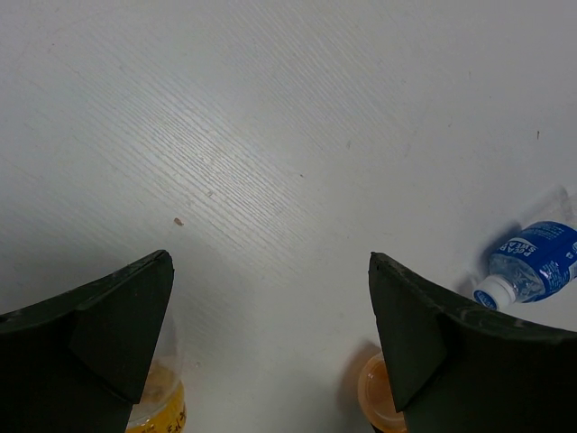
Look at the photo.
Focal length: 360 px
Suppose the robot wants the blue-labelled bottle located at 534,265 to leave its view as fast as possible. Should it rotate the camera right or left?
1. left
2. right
1. left
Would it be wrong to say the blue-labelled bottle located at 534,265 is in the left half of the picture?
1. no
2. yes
2. yes
